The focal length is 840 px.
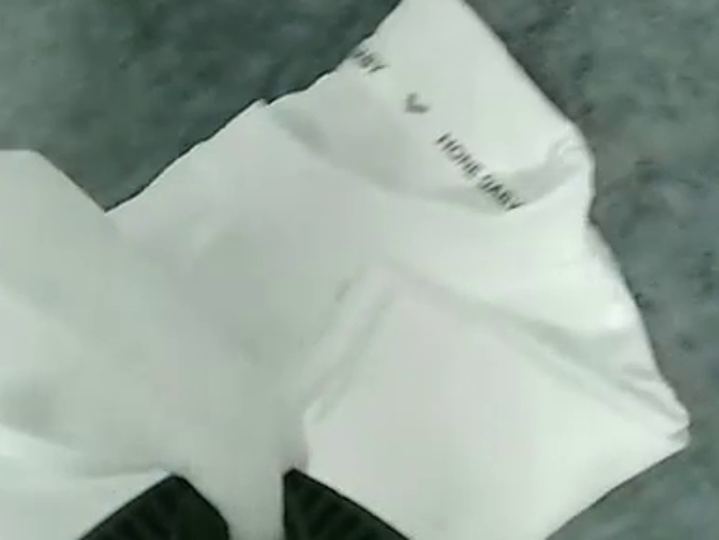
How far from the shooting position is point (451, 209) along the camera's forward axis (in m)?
0.210

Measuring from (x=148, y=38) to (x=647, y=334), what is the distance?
0.153 meters

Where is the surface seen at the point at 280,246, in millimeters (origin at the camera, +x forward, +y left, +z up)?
(214, 20, 6)

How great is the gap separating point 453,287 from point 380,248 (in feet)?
0.069

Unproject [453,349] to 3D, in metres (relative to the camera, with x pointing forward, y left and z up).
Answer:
(0.216, -0.024, -0.020)

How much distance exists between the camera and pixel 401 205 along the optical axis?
211mm

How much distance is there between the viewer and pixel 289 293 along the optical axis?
21.4 cm

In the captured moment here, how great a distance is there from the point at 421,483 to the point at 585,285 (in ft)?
0.214

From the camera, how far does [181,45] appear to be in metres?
0.224

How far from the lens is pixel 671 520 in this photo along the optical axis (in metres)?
0.231

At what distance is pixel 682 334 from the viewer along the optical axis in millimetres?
229

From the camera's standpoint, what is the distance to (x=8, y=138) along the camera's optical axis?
224mm

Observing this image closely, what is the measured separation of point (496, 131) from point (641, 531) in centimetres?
11.6

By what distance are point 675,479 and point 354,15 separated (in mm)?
150

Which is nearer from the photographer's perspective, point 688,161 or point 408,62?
point 408,62

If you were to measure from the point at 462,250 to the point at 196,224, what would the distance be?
0.068 metres

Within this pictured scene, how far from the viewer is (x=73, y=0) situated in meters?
0.224

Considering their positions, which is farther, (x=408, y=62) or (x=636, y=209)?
(x=636, y=209)

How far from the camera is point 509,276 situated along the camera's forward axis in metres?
0.214

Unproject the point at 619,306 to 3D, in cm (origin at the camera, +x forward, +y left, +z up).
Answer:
(21.6, -6.5, -0.9)
